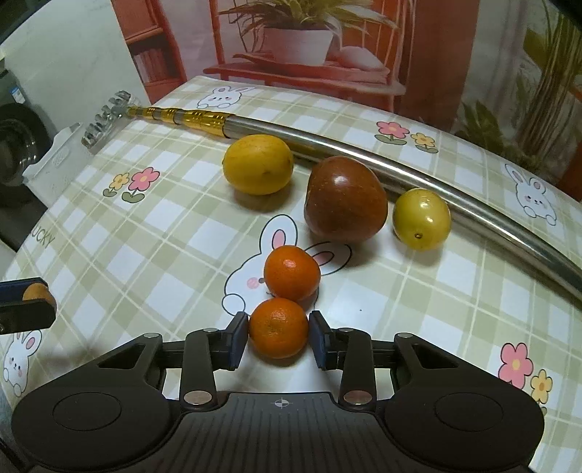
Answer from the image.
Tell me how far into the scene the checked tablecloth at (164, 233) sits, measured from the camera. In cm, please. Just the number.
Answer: 23.8
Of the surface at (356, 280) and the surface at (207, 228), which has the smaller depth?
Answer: surface at (356, 280)
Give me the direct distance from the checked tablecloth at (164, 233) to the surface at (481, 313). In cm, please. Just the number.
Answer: 28.2
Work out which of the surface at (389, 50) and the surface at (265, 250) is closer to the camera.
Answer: surface at (265, 250)
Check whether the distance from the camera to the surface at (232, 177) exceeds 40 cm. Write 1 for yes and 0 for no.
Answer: 0
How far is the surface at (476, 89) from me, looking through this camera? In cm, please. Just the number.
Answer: 33.2
